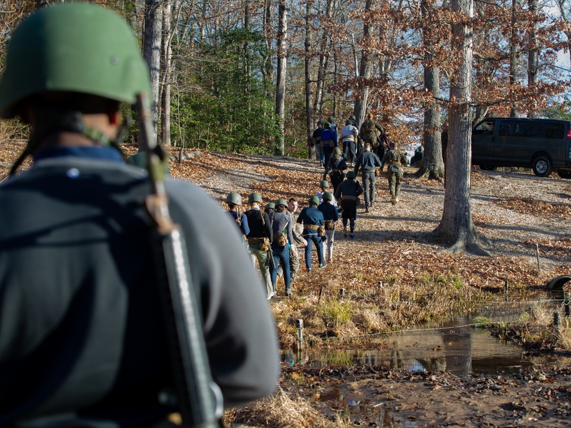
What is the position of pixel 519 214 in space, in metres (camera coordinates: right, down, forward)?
(7.13, 0.02, 20.85)

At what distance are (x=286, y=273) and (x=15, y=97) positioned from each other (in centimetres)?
1121

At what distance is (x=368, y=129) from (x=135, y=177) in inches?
779

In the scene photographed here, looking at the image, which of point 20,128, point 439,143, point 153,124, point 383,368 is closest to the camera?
point 383,368

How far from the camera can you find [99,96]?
1.61 metres

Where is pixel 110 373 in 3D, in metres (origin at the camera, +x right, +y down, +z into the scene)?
(-0.37, 0.34, 1.44)

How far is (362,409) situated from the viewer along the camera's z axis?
7267 millimetres

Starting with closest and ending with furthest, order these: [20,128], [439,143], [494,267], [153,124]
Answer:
[20,128] → [494,267] → [153,124] → [439,143]

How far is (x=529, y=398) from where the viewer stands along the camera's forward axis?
24.4 feet

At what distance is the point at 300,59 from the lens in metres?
42.7

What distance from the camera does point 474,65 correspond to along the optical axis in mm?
26475

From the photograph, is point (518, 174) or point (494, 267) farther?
point (518, 174)

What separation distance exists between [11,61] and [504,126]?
24461mm

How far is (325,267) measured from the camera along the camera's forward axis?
49.8ft

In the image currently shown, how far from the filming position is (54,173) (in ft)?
4.88

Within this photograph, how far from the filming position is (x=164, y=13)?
62.9 ft

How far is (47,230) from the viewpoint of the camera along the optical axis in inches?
56.0

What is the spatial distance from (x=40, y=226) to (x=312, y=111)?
34.5m

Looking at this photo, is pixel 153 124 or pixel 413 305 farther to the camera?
pixel 153 124

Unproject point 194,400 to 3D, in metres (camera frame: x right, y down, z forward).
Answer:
(-0.19, 0.38, 1.40)

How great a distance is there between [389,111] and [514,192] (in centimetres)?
664

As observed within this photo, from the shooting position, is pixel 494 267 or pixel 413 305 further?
pixel 494 267

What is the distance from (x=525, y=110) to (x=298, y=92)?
28.4 m
